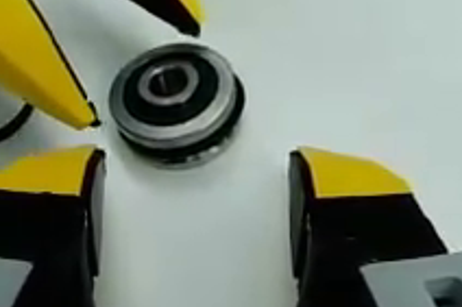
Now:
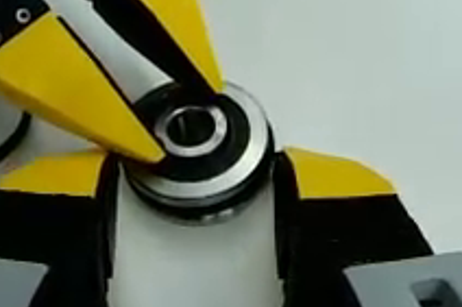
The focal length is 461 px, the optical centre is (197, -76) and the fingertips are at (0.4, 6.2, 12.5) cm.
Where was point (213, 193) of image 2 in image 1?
[186, 135]
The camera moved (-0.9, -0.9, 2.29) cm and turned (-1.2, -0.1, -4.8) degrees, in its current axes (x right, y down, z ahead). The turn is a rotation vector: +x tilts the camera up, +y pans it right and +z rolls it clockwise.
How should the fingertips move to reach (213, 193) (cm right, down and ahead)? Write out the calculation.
Match in image 1: (186, 135)
Lens distortion: too large to triangulate
Depth by eye ≈ 10.0 cm
Right of the camera ≈ 0.4 cm
Down from the camera ≈ 6.6 cm
Offset = (right, down, depth) - fingertips = (0.4, 6.6, 10.0) - (0.4, 6.2, 12.5) = (0.0, 0.4, -2.5) cm
Would the fingertips close on that exact spot? maybe
